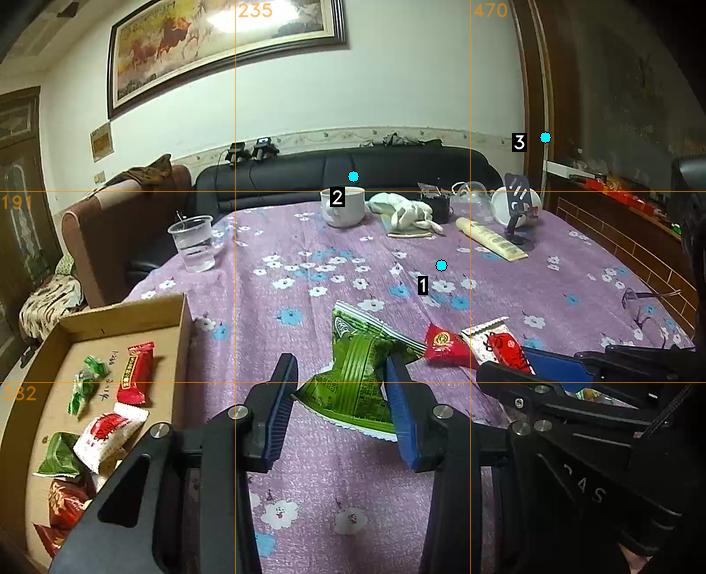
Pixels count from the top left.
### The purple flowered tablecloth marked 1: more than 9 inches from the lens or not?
Yes.

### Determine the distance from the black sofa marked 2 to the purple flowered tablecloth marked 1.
46.3 inches.

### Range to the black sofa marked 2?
53.8 inches.

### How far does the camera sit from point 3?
42.9 inches.

